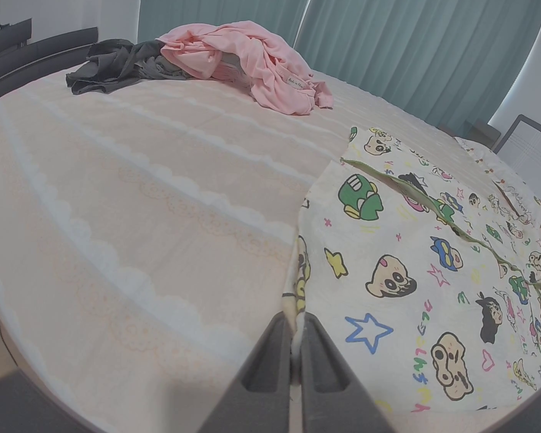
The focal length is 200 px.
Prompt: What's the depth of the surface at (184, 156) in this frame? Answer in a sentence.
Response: The estimated depth of the surface at (184, 156) from the camera is 17.7 cm.

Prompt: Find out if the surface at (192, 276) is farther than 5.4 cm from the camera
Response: Yes.

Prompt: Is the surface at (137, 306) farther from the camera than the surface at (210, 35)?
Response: No.

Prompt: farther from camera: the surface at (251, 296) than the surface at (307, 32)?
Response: No.

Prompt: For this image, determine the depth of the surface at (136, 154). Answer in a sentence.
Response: From the lens, the surface at (136, 154) is about 16.5 cm away.

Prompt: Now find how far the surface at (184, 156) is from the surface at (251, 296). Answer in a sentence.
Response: A straight line from the surface at (251, 296) to the surface at (184, 156) would be 14.1 cm long.

